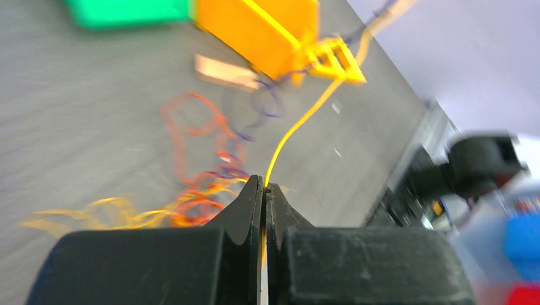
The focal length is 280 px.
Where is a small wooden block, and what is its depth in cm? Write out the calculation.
Position in the image: (218, 72)
Opposite edges: (222, 84), (229, 63)
Apparent size = sqrt((229 - 222)^2 + (84 - 63)^2) = 22 px
True size ≈ 2.9 cm
Depth = focal length * true size / apparent size = 280 * 2.9 / 22 = 36.9 cm
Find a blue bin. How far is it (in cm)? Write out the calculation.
Position in the image: (522, 243)
Opposite edges: (521, 216), (521, 276)
Apparent size = 276 - 216 = 60 px
True size ≈ 12.6 cm
Depth = focal length * true size / apparent size = 280 * 12.6 / 60 = 58.8 cm
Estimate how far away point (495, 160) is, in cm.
36.4
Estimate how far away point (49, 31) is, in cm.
26.2
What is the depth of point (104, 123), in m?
0.26
